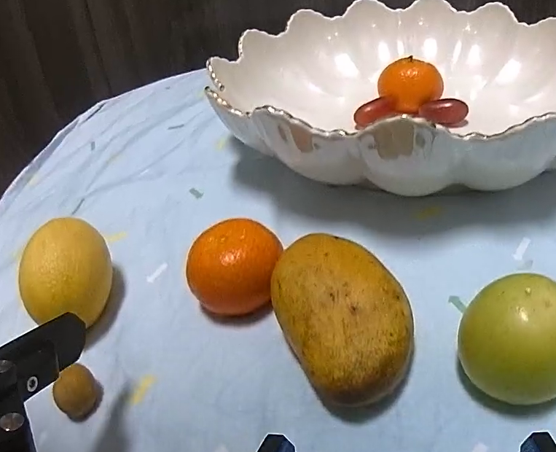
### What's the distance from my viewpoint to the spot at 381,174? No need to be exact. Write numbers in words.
Twenty-one centimetres.

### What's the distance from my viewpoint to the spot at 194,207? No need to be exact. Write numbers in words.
Twenty-eight centimetres.

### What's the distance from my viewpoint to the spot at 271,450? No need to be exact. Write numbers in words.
Ten centimetres.

